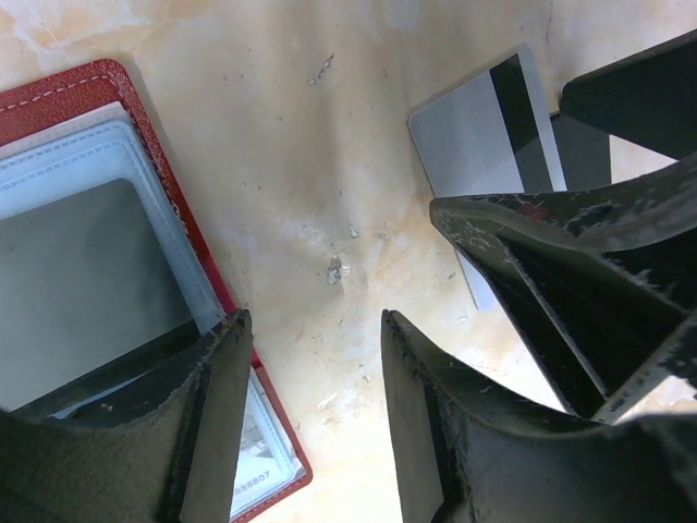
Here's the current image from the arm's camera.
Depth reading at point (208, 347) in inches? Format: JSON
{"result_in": 4.3}
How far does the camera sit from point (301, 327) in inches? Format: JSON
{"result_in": 6.4}
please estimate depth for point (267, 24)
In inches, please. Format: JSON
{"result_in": 5.1}
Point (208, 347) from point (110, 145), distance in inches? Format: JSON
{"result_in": 2.4}
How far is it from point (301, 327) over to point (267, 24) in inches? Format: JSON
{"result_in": 3.7}
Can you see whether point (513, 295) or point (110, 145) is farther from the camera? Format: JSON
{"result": "point (513, 295)"}
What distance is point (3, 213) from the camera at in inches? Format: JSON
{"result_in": 4.5}
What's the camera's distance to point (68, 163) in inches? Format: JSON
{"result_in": 4.6}
